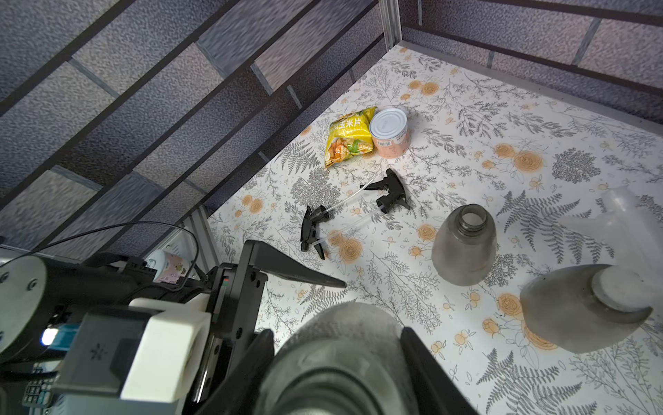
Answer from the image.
How wide does the hand have to open to take the can at x=387, y=127 in centimeters? Reply in plain English.
Answer: To fit around the can at x=387, y=127, the fingers should spread 7.0cm.
